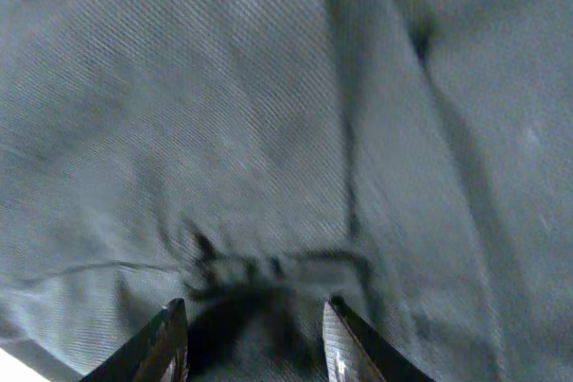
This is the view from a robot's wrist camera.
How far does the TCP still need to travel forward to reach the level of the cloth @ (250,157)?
1.9 cm
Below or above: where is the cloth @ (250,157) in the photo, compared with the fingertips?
above
